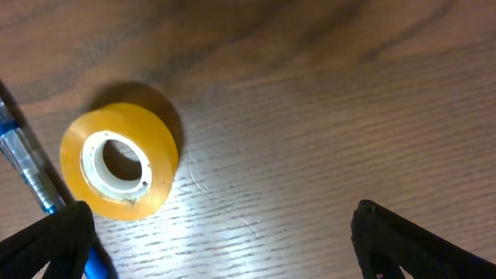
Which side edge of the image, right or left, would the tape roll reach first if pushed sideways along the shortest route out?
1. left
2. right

1

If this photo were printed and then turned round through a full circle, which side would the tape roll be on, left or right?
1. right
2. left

2

